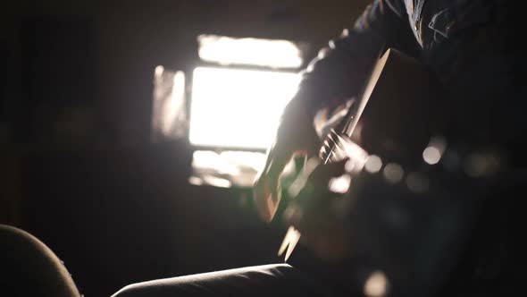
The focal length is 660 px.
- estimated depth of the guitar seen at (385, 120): 118 cm
